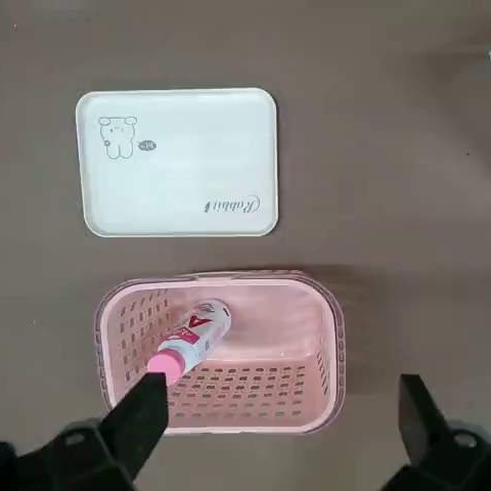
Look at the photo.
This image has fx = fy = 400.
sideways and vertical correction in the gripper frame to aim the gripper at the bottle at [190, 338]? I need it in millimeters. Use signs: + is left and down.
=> [141, 100]
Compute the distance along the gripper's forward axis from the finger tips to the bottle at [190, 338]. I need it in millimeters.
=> 325
